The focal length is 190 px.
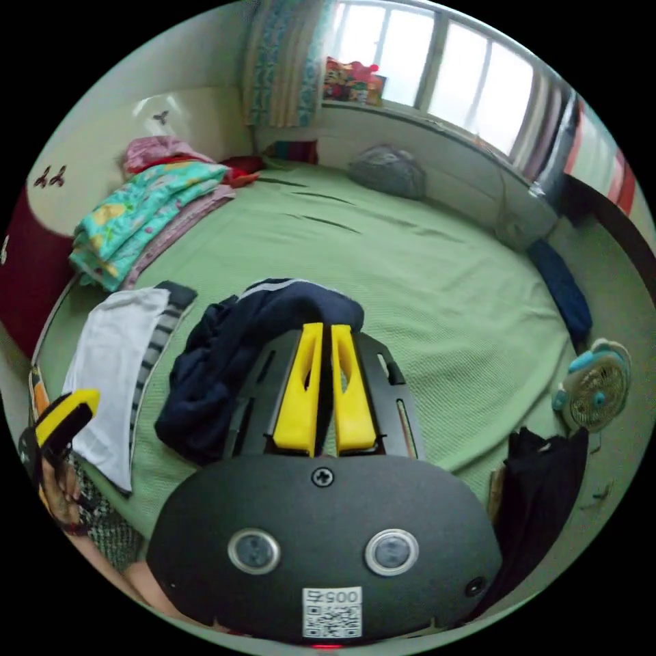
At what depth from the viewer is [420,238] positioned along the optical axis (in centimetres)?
56.5

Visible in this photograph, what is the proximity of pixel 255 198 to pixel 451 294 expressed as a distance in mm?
744

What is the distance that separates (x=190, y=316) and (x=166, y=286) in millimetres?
97

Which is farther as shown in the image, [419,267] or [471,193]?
[471,193]

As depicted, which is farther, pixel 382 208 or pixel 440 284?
pixel 382 208

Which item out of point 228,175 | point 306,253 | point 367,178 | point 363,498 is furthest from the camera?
point 367,178

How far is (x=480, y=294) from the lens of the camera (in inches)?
17.63

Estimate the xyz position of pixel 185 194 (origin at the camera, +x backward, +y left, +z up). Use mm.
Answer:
(-383, 437, 418)

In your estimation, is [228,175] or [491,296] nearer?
[491,296]

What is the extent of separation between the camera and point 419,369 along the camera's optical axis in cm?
30.0

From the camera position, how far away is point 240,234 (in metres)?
0.454

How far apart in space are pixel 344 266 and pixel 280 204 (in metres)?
0.396

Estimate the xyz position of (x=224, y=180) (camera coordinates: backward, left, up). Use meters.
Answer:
(-0.557, 0.430, 0.618)

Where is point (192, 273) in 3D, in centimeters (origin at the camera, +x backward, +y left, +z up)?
(-36.3, 32.0, 13.7)

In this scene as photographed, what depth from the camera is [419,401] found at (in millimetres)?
276

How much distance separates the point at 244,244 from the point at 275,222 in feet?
0.447

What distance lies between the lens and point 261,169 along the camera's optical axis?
0.762 m

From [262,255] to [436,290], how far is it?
1.406 feet

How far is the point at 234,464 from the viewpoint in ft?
0.152

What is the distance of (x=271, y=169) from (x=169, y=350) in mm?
1047

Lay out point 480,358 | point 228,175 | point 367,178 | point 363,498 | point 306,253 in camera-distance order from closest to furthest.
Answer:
1. point 363,498
2. point 480,358
3. point 306,253
4. point 228,175
5. point 367,178

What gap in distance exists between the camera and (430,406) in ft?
0.897

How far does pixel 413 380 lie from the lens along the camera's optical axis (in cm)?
29.0
